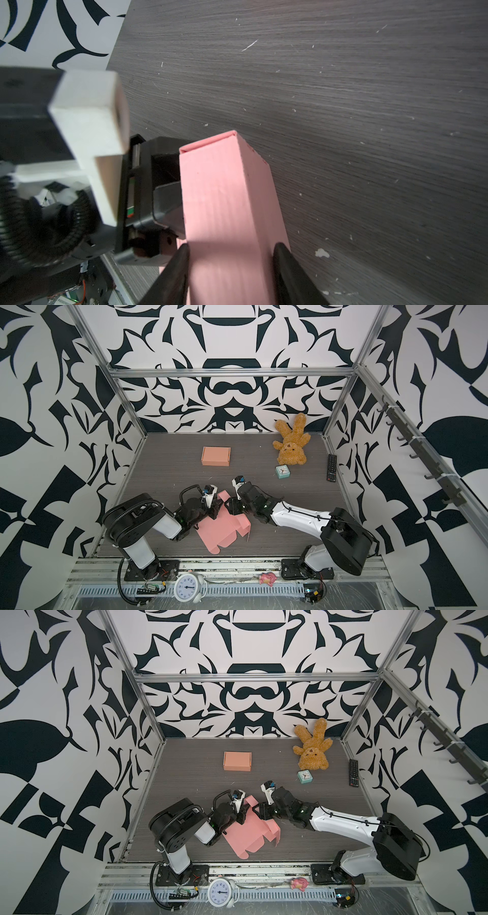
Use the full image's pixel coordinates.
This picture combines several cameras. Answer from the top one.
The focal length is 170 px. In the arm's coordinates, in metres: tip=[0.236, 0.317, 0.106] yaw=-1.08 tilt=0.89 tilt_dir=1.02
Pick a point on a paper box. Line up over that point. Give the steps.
Paper box: at (219, 185)
Spot straight below the gripper: (231, 251)
Offset right in the image: about 0.002 m
Offset up in the image: about 0.033 m
Image right, in the arm's axes = (cos(yaw), sin(yaw)) = (cos(-1.08), sin(-1.08)) = (0.471, -0.882)
Image up, in the arm's axes = (-sin(yaw), cos(yaw)) = (0.882, 0.471)
Move = offset right * image right + offset up * image up = 0.002 * (0.471, -0.882) + 0.033 * (0.882, 0.471) = (0.030, 0.014) m
New position = tip + move = (0.236, 0.317) + (0.030, 0.014) = (0.266, 0.331) m
Length of the move = sqrt(0.030^2 + 0.014^2) = 0.033 m
Already lined up (within 0.02 m)? 0.033 >= 0.02, so no
